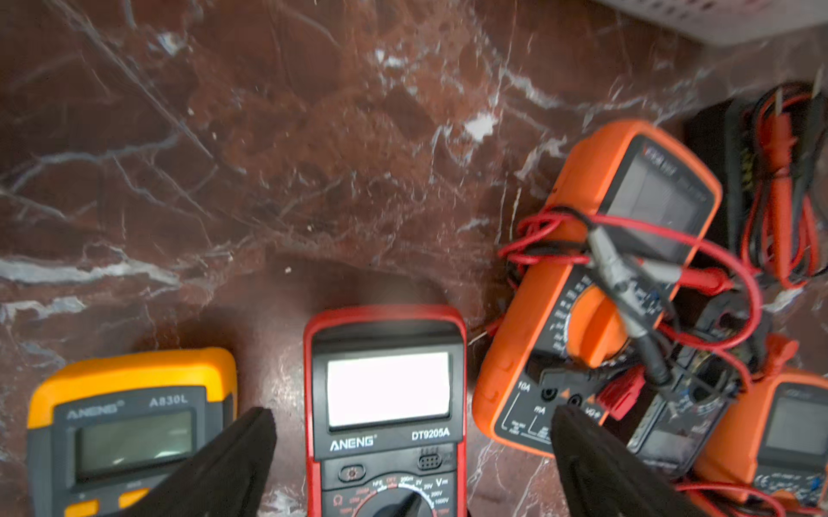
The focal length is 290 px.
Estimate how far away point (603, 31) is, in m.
0.191
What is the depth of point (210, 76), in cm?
15.3
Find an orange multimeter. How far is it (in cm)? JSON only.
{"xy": [631, 173], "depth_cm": 14.1}
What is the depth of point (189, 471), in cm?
6.7
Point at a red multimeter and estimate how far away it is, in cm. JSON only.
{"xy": [384, 354], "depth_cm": 14.5}
